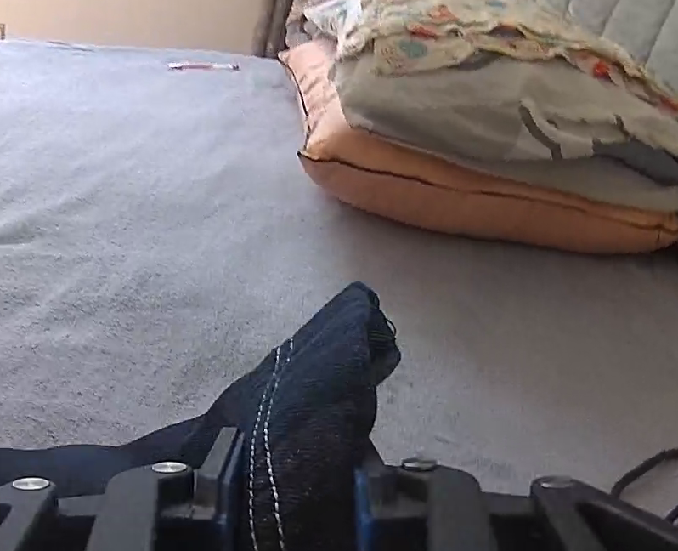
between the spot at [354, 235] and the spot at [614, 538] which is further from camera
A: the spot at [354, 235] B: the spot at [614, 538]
A
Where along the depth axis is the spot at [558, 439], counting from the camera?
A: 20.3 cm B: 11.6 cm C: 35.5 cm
C
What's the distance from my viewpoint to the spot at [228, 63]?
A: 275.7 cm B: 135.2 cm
B
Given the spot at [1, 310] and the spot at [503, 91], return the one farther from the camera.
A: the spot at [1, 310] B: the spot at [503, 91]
B
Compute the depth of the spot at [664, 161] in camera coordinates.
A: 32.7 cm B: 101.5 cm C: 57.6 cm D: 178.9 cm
C
